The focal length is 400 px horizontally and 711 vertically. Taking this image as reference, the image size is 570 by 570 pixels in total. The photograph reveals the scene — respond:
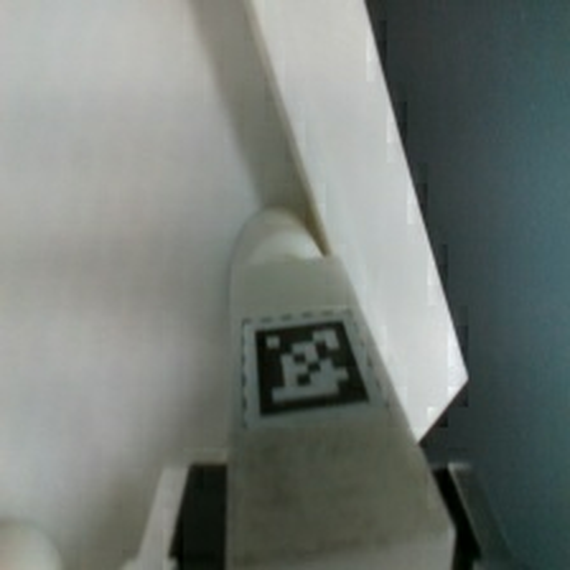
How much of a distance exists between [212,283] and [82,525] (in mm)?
72

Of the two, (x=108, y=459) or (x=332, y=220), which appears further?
(x=108, y=459)

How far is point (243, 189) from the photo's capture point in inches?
5.57

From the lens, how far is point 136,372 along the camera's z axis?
0.478 ft

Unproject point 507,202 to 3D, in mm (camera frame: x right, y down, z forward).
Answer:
(87, -17, 160)

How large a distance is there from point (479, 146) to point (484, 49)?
2.0 cm

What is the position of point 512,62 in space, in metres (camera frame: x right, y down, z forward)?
(0.084, -0.046, 0.151)

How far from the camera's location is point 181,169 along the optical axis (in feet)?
0.451

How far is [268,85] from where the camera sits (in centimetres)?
13.7

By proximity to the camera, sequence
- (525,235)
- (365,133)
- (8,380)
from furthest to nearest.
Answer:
(525,235) > (8,380) > (365,133)

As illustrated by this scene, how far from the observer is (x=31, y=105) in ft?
0.418

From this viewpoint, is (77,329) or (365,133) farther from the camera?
(77,329)

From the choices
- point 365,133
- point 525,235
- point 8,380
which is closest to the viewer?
point 365,133

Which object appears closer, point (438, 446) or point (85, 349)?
point (85, 349)

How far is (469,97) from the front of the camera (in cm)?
15.1

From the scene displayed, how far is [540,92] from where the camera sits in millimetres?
155

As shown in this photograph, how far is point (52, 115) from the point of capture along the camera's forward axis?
129mm

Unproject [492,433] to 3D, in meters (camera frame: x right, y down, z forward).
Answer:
(0.088, 0.037, 0.175)

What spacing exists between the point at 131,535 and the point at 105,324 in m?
0.049

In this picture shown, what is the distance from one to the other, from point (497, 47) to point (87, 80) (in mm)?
143

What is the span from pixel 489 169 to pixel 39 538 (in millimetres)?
187

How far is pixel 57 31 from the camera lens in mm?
125

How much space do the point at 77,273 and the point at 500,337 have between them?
0.164 meters
